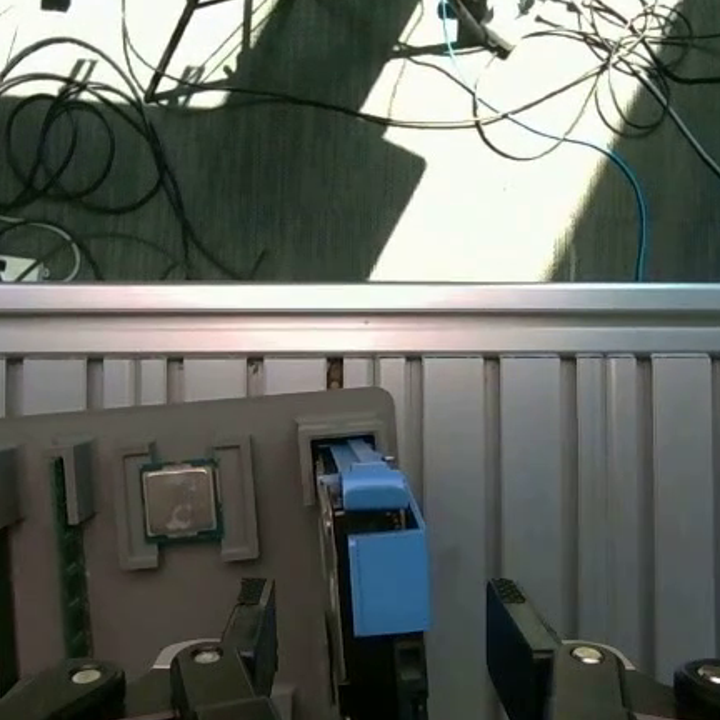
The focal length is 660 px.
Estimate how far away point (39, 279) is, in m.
1.159
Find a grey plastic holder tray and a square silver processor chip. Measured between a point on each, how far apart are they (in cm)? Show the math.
Grey plastic holder tray: pixel (155, 597), depth ≈ 31.6 cm
Square silver processor chip: pixel (179, 489), depth ≈ 30.7 cm
Difference across the image ≈ 5.6 cm
Depth difference = 31.6 − 30.7 = 0.9 cm
Total distance = √(difference across the image² + depth difference²) = √(5.6² + 0.9²) = 5.7 cm
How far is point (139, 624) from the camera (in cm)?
31.5
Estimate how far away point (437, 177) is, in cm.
120.0
